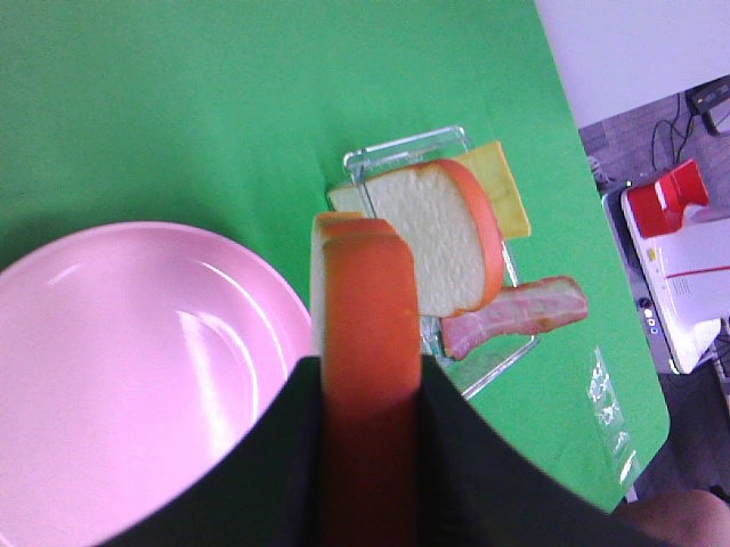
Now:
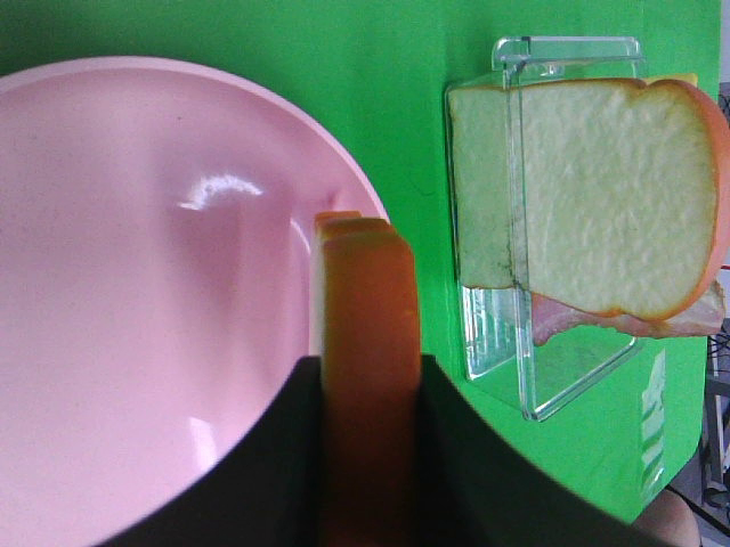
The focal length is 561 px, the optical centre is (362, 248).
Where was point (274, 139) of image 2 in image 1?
[201, 254]
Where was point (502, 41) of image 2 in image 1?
[347, 156]
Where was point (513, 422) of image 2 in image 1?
hidden
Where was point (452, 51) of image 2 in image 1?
[325, 167]
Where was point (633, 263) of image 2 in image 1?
[454, 276]
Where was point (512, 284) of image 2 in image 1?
hidden
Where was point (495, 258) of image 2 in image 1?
hidden
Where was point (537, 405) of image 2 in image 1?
hidden
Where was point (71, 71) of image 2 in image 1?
[66, 244]
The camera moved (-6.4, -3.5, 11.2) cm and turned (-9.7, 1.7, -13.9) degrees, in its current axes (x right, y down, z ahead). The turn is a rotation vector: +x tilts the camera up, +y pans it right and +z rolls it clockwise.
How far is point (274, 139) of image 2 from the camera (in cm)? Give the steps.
In image 1: (201, 254)
Lens distortion: small
With the camera's turn undone = (201, 254) rotated by (9.7, -1.7, 13.9) degrees = (195, 116)
Parallax in x = 195 - 274 = -79 px
Pixels from centre = 195 - 362 = -167 px
Depth = (focal length · move right - pixels from centre · move ahead) / parallax = (561 · (-6.4) - (-167) · 11.2) / (-79) = (-3590.4 - (-1870.4)) / (-79) = -1720 / (-79) = 21.8 cm
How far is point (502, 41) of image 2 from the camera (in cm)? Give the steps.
In image 1: (347, 156)
Lens distortion: small
With the camera's turn undone = (347, 156) rotated by (9.7, -1.7, 13.9) degrees = (365, 53)
Parallax in x = 365 - 502 = -137 px
Pixels from centre = 365 - 362 = 3 px
Depth = (focal length · move right - pixels from centre · move ahead) / parallax = (561 · (-6.4) - 3 · 11.2) / (-137) = (-3590.4 - 33.6) / (-137) = -3624 / (-137) = 26.5 cm
